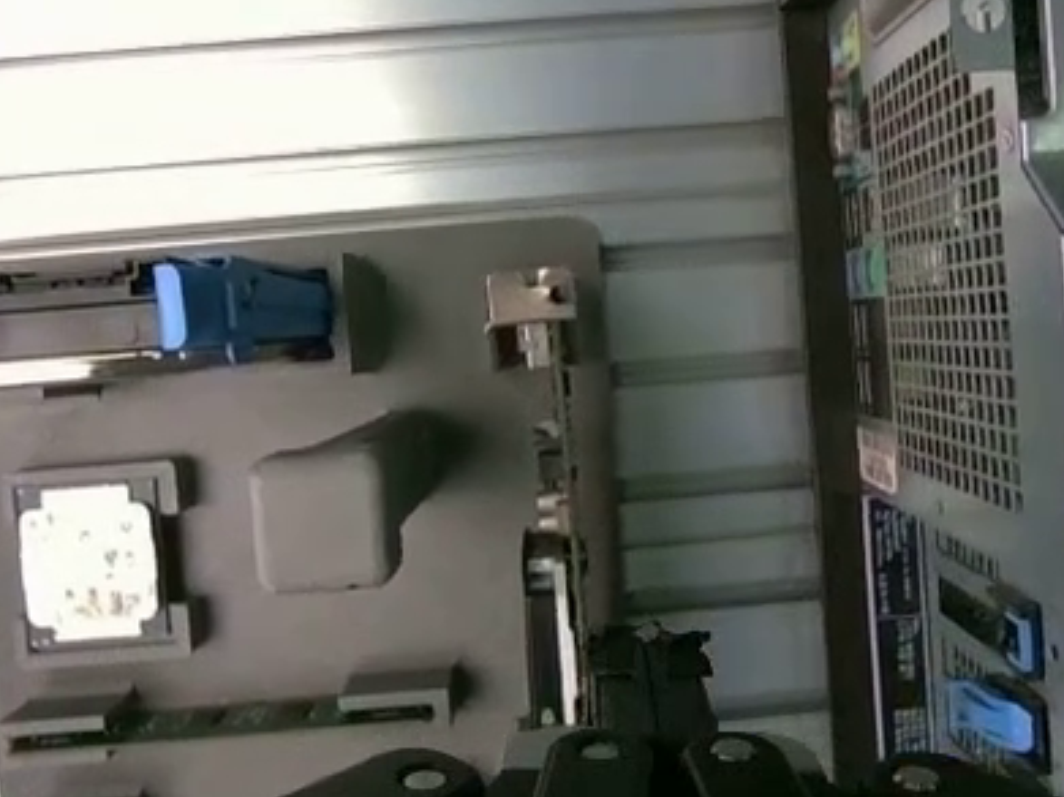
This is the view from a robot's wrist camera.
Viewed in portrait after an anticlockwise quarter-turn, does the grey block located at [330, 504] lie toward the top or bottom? bottom
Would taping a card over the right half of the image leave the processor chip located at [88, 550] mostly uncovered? yes
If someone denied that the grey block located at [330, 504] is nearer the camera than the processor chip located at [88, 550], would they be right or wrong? wrong
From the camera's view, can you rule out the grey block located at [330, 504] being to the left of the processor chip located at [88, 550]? yes
